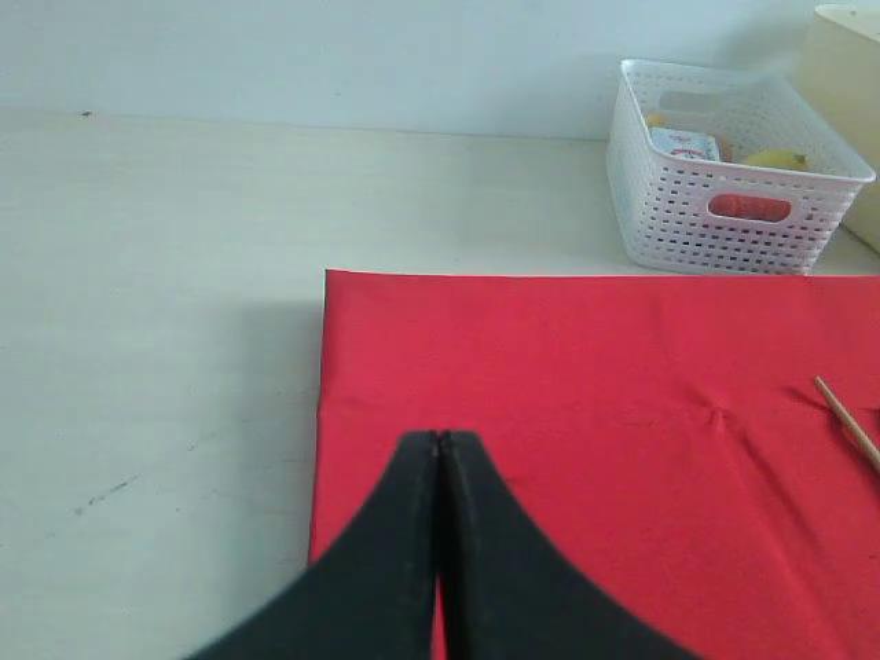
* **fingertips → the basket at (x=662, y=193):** 15.1 inches
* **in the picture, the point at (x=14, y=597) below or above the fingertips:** below
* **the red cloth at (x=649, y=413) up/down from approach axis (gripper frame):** 4.3 inches down
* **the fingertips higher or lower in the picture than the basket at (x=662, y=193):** lower
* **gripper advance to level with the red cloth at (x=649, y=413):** 8.4 inches
